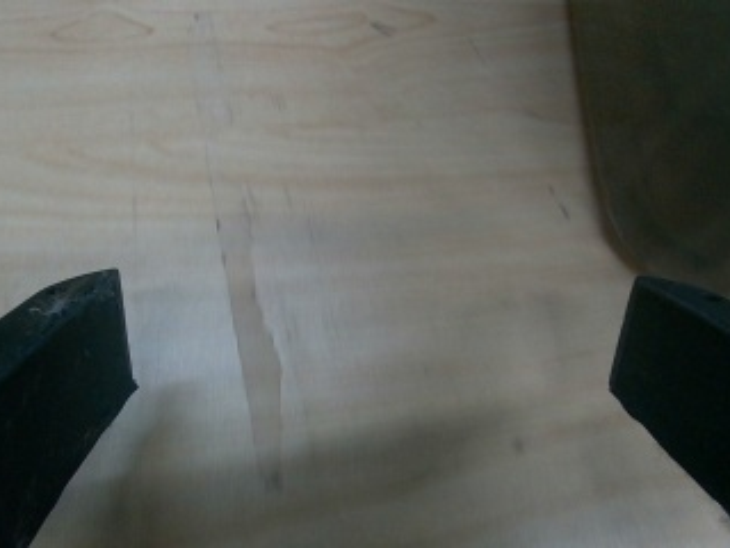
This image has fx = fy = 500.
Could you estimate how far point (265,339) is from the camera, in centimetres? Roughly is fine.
It's 13 cm away.
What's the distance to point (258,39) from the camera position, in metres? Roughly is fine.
0.18 m from the camera.
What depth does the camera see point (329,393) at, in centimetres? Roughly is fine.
I'd say 13 cm.
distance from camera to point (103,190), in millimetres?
Around 141 mm.
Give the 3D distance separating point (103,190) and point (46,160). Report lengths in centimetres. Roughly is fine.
Roughly 2 cm in a straight line.
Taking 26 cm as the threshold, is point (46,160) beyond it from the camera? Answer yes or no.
No.
